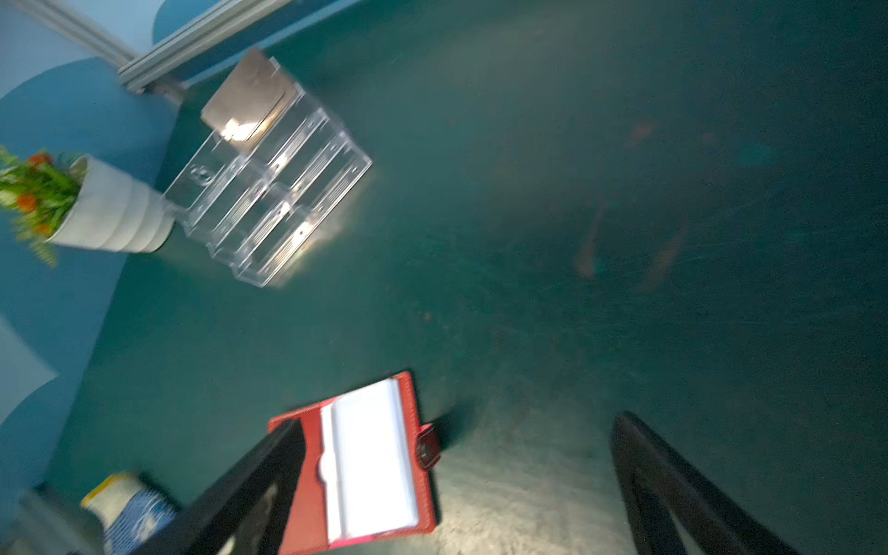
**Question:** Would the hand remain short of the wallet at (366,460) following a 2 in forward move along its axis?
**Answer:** Yes.

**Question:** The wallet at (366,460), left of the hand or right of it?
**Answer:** Left.

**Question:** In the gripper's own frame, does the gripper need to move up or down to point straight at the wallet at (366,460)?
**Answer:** Down.

